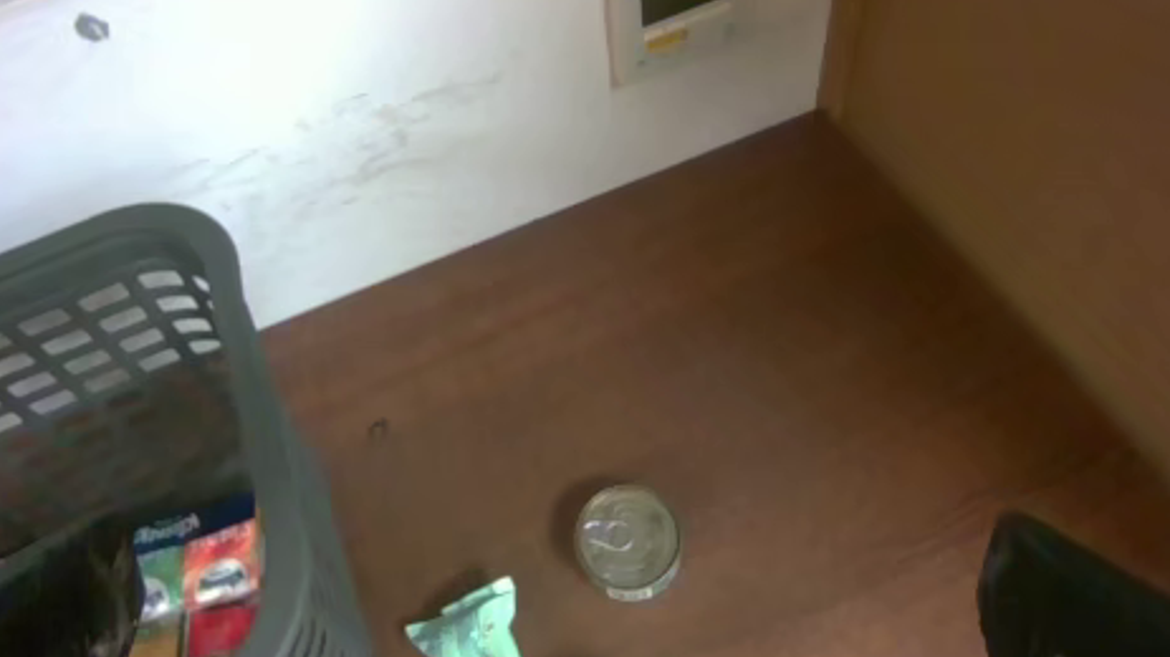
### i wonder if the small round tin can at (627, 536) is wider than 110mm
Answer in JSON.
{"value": false}

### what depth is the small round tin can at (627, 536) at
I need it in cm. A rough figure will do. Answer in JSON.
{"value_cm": 58}

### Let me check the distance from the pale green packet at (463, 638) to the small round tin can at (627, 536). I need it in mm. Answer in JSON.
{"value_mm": 131}

